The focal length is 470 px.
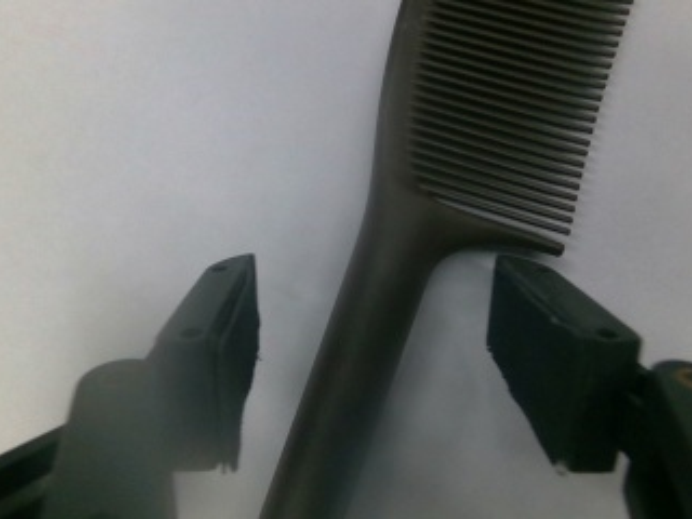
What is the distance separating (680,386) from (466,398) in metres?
0.057

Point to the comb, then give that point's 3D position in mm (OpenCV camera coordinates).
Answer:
(383, 271), at (9, 3, 112)

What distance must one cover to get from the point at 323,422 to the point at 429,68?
0.287ft

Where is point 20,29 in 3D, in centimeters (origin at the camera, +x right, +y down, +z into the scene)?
(-10.4, -7.3, 14.5)

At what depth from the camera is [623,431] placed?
0.069m

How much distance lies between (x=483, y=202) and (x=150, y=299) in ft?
0.309

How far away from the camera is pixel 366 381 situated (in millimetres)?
112

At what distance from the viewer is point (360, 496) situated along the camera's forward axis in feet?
0.388

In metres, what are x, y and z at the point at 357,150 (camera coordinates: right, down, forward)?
(0.003, -0.028, 0.122)

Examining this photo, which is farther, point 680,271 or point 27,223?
point 27,223

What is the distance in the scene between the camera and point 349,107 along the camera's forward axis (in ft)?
0.401

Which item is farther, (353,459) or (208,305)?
(353,459)

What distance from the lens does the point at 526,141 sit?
0.111 m

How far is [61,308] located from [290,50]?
3.99 inches

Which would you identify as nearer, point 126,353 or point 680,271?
point 680,271

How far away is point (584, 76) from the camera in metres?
0.110

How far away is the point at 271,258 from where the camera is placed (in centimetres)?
12.6

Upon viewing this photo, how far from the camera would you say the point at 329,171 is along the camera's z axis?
0.123 meters
